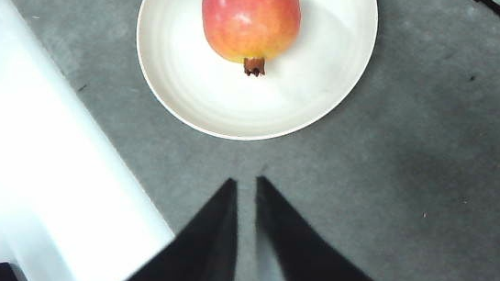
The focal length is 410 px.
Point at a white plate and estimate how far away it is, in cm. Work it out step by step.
Pixel: (205, 89)
Edge pixels: (138, 27), (376, 27)
Apparent size = 376 - 138 = 238 px
Actual size ≈ 20.0 cm
Depth = focal length × actual size / apparent size = 410 × 20.0 / 238 = 34.5 cm
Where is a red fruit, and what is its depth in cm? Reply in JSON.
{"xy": [250, 2], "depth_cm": 29.1}
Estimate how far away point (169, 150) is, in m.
0.35
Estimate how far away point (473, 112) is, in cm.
31.5
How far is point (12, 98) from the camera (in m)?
0.39
